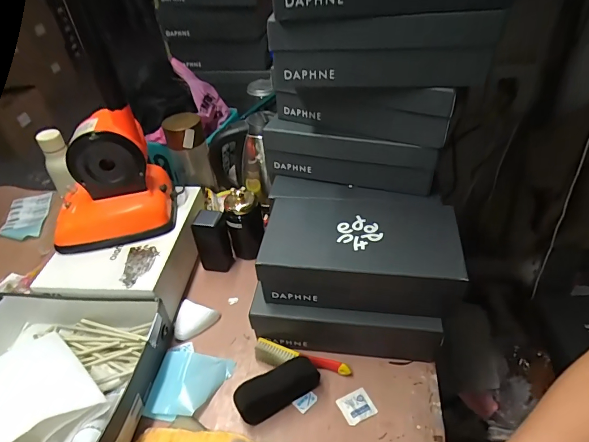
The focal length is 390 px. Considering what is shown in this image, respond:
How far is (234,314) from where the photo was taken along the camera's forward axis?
742mm

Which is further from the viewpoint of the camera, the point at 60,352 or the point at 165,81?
the point at 165,81

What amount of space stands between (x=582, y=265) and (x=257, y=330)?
0.824 m

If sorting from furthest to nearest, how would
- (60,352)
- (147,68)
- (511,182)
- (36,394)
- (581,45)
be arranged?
1. (147,68)
2. (511,182)
3. (581,45)
4. (60,352)
5. (36,394)

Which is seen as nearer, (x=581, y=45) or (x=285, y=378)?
(x=285, y=378)

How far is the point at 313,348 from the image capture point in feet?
2.195

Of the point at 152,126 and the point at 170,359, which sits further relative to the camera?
the point at 152,126

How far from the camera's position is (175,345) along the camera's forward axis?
27.23 inches

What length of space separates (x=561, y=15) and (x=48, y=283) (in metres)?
0.943

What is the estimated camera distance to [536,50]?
0.650m

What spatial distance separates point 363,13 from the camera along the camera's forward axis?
49.3 centimetres

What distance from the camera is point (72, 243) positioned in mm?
714

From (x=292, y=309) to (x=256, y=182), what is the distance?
15.10 inches

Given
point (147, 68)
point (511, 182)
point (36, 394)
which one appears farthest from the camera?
point (147, 68)

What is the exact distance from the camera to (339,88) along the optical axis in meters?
0.576

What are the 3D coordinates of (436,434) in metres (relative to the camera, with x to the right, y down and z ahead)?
(0.201, 0.301, 0.554)

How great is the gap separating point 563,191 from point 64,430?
37.68 inches

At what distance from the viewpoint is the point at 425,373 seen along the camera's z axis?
0.625 m

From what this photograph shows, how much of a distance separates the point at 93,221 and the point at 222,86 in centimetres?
70.1

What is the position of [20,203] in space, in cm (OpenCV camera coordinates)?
(-72.2, -4.5, 103.8)

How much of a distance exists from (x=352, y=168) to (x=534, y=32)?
1.116ft

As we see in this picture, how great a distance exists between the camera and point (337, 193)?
0.699 m

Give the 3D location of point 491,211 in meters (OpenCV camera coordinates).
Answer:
(0.422, -0.021, 0.846)
